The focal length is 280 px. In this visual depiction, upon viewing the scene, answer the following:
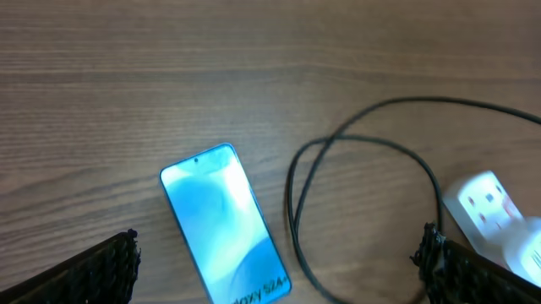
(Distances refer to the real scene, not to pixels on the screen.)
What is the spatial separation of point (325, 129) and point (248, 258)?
0.15m

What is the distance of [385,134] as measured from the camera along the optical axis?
12.46 inches

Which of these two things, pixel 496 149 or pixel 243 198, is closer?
pixel 243 198

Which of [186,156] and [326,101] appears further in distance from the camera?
[326,101]

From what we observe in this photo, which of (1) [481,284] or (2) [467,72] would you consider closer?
(1) [481,284]

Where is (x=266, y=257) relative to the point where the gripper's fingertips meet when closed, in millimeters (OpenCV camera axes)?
(-3, 67, 166)

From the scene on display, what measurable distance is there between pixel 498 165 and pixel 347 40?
0.25 meters

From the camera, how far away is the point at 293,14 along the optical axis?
315 mm

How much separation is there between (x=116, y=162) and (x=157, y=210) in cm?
6.0

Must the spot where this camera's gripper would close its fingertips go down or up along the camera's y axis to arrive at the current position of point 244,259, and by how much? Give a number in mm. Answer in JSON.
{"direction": "down", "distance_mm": 67}

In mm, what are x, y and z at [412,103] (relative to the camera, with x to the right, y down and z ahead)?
(171, -60, 330)

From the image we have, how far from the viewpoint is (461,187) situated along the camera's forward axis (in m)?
0.30

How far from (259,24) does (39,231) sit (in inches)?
11.50

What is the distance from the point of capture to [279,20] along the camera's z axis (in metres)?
0.31

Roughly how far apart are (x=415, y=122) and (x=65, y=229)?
1.242 ft

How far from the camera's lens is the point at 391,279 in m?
0.29

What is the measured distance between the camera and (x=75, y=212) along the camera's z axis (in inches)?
9.59

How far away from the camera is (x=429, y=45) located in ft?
1.14

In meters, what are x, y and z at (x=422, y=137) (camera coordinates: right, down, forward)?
(0.180, -0.018, 0.325)

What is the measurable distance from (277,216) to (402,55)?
0.25 m

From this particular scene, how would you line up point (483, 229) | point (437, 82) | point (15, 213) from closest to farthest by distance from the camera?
1. point (15, 213)
2. point (483, 229)
3. point (437, 82)

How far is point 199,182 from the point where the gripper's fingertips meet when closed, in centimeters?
17.7

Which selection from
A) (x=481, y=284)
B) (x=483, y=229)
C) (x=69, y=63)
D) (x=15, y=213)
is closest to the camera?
(x=481, y=284)

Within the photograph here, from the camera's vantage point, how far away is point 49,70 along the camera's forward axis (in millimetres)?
256

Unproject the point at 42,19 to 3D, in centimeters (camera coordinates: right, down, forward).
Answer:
(-21.9, -12.8, 26.1)

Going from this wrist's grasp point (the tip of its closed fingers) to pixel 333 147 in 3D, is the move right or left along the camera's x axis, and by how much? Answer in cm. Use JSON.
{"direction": "right", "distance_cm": 6.9}

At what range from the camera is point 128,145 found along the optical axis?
0.26 m
